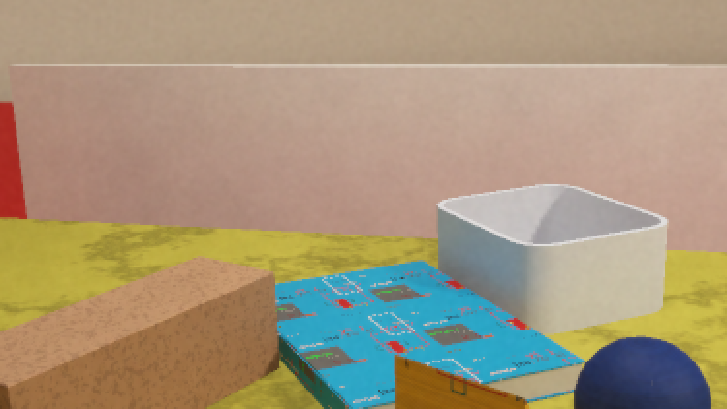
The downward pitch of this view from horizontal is 15 degrees.
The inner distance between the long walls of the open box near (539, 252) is 116mm.
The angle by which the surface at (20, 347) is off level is 0 degrees.
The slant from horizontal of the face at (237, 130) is 90 degrees.
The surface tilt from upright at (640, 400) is 27 degrees.
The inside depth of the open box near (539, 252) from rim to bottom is 58mm.
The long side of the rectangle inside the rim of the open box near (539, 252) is 134mm.
